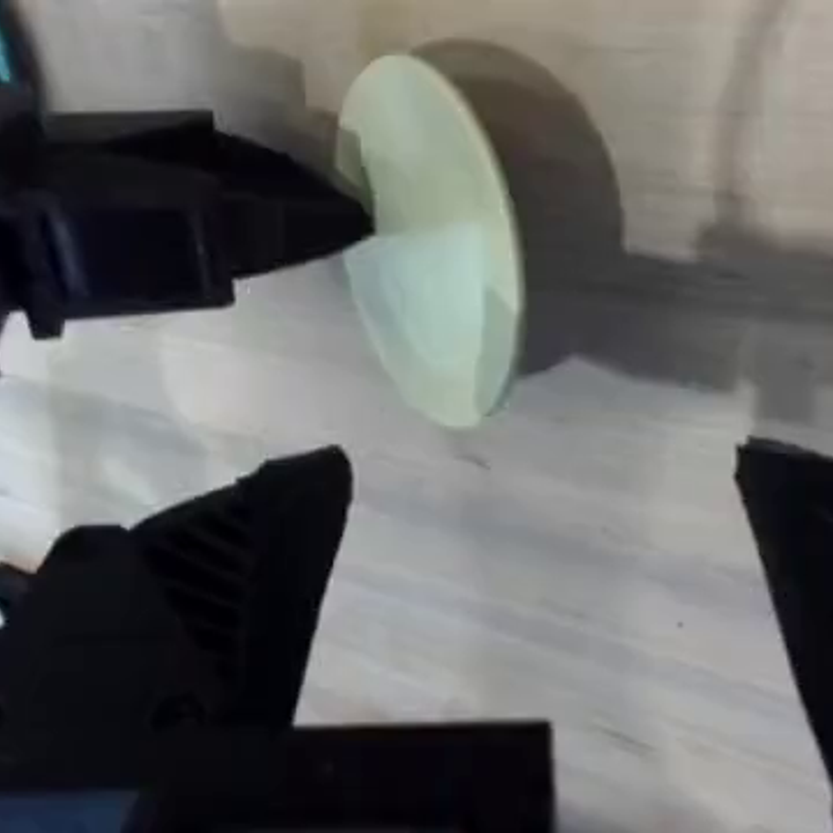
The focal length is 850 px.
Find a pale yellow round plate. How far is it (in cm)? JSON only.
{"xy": [438, 269], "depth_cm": 27.1}
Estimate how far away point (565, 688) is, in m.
0.37
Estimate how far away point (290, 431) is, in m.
0.38
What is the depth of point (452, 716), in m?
0.41
